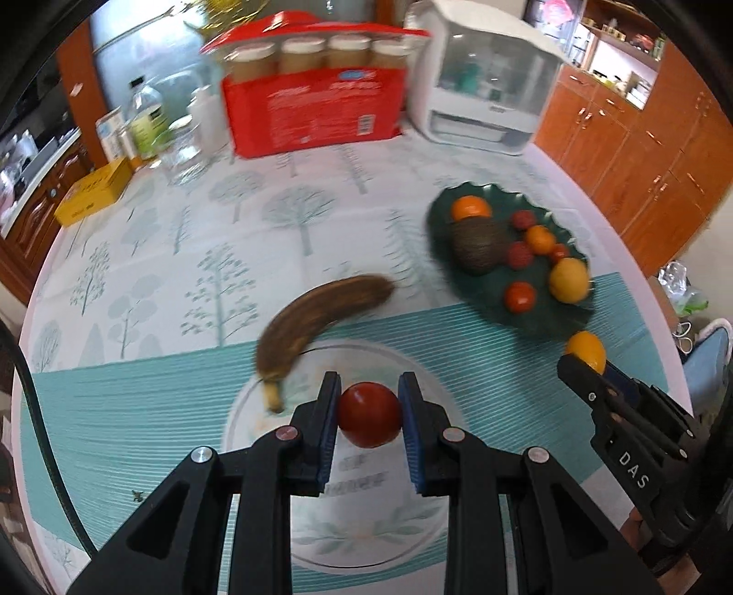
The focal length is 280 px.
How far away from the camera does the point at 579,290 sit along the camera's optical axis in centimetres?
24.8

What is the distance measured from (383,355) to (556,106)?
7.386ft

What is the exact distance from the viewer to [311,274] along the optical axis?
0.28 metres

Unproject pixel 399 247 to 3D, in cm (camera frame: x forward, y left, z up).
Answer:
(30.4, -3.8, 6.9)

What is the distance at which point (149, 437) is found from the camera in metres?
0.18

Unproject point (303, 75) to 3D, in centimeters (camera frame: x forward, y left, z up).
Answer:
(27.4, 8.2, 31.6)

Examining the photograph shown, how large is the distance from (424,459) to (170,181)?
1.640 feet

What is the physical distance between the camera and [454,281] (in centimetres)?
25.4

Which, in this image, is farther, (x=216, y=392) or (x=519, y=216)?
(x=519, y=216)

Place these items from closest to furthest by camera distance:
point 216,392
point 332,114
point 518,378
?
point 216,392 < point 518,378 < point 332,114

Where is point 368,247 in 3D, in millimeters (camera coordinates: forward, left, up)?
(300, -4, 67)

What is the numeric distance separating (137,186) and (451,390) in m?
0.58

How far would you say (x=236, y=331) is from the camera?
24.1 centimetres

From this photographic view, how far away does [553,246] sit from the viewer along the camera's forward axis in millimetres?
298

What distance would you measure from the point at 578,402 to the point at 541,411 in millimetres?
58

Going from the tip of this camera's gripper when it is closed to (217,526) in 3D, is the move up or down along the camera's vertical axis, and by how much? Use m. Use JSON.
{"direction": "down", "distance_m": 0.020}

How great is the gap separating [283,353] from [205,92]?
45.8 cm

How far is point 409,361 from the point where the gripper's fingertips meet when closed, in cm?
11.8

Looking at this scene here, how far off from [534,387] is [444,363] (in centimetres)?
10.0

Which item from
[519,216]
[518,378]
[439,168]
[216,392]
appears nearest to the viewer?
[216,392]

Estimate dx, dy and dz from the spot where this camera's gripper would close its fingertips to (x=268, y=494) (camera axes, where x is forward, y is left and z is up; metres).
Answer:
(-0.080, 0.021, -0.007)

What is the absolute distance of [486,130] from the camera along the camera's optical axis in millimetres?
420

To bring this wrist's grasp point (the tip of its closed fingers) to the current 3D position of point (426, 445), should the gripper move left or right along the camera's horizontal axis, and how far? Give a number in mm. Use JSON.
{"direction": "right", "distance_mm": 18}

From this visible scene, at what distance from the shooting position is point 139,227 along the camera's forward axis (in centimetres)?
30.1

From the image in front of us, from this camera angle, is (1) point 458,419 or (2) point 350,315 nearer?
(1) point 458,419

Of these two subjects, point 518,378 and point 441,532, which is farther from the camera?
point 518,378

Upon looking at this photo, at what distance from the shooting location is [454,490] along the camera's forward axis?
0.06 meters
